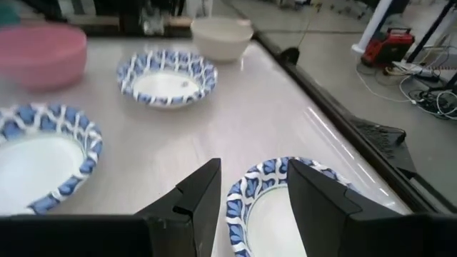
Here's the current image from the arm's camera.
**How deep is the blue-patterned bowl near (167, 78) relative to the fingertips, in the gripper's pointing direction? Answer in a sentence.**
To be level with the blue-patterned bowl near (167, 78), the gripper must still advance 35.6 centimetres.

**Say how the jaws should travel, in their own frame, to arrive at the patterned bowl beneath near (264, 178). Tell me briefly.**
Move 3.1 centimetres right, 9.7 centimetres down and 14.3 centimetres forward.

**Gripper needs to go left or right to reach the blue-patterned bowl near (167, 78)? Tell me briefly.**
The blue-patterned bowl near (167, 78) lies to the gripper's left.

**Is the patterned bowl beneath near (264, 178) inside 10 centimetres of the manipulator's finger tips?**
nope

